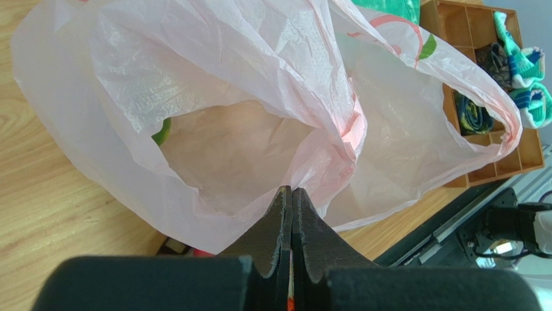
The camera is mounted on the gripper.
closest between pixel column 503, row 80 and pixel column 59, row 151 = pixel column 59, row 151
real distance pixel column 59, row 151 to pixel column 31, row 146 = 2.6 cm
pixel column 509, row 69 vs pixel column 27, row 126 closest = pixel column 27, row 126
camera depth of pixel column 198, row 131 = 44.4 cm
